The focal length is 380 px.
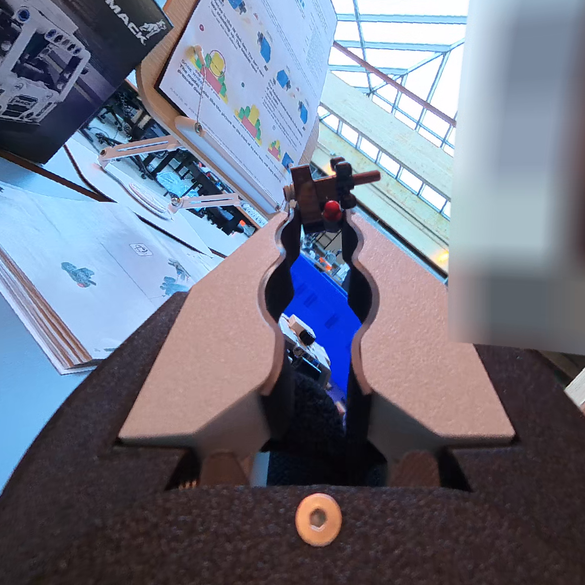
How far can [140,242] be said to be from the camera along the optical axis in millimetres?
355

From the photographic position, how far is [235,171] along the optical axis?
0.489 metres

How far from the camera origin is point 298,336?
311mm

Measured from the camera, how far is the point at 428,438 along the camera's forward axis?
0.212 ft

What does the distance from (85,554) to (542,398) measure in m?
0.074

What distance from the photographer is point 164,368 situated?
3.13 inches

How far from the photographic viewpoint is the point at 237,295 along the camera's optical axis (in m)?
0.097

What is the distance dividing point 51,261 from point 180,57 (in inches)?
11.06

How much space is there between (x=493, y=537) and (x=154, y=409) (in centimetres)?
5.6

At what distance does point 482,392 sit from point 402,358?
16mm

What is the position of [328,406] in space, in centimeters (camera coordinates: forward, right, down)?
(13.5, 1.3, 3.8)

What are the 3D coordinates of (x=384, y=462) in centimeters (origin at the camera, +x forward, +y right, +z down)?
(12.4, 3.0, 5.3)

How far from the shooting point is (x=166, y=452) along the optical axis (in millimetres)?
66

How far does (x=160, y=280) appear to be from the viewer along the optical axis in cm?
33.2

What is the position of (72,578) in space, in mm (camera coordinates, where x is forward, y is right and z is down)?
(51, -25, 33)

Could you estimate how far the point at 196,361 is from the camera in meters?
0.080
